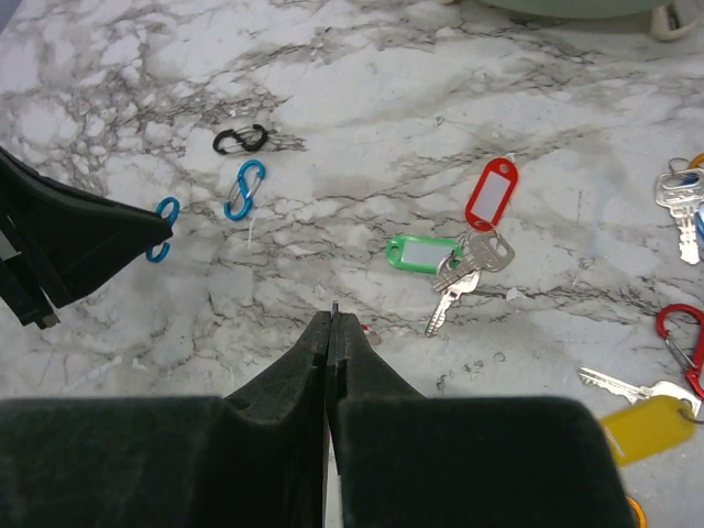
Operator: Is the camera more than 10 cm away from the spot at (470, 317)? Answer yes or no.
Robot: Yes.
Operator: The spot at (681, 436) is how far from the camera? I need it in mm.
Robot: Around 200 mm.
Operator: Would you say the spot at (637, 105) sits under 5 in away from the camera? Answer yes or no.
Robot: No.
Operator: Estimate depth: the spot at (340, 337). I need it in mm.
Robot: Estimated at 115 mm.
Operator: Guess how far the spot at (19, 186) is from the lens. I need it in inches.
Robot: Looks like 8.5 in.
